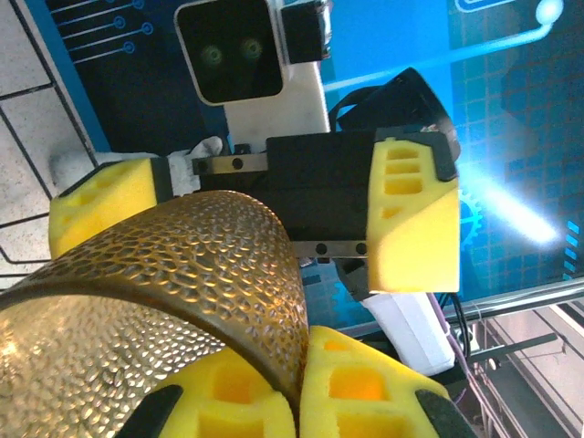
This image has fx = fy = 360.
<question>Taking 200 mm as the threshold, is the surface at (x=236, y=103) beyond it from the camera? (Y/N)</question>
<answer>N.</answer>
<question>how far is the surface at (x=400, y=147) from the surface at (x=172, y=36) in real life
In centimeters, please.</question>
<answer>Around 55.9 cm, point to point.</answer>
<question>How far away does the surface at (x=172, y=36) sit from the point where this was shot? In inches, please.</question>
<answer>Roughly 22.1 in from the viewpoint.</answer>
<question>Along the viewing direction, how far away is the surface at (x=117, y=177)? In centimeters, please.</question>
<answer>About 14.7 cm from the camera.</answer>
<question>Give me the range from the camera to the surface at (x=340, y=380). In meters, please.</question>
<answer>About 0.070 m.</answer>
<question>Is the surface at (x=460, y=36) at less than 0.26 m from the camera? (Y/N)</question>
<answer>N.</answer>
